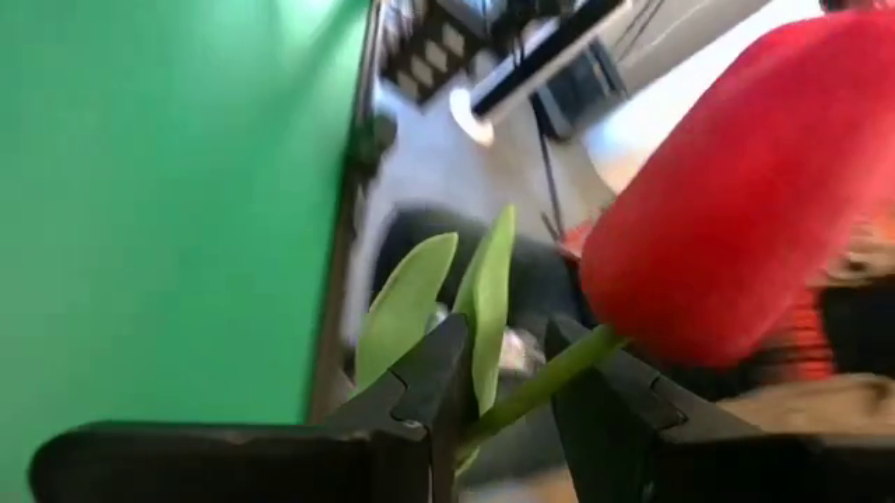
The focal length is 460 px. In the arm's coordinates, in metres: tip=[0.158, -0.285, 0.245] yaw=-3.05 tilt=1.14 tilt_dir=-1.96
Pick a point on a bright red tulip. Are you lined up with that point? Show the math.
Bright red tulip: at (727, 210)
Going straight down, the gripper lands at: (155, 462)
Gap right in the picture ≈ -0.015 m, ignoring height (the point only appears right of the landing spot because of the viewpoint)
Gap up in the picture ≈ -0.004 m
Picture right, in the arm's axes = (cos(yaw), sin(yaw)) = (cos(-3.05), sin(-3.05)) = (-0.996, -0.091)
Picture up, in the arm's axes = (-sin(yaw), cos(yaw)) = (0.091, -0.996)
Move = gap right · picture right + gap up · picture up = -0.015 · (-0.996, -0.091) + (-0.004) · (0.091, -0.996) = (0.015, 0.005) m
New position = tip + move = (0.158, -0.285) + (0.015, 0.005) = (0.173, -0.280) m
Length of the move = √(0.015² + 0.005²) = 0.016 m
Lined up (within 0.02 m)? 0.016 < 0.02, so yes
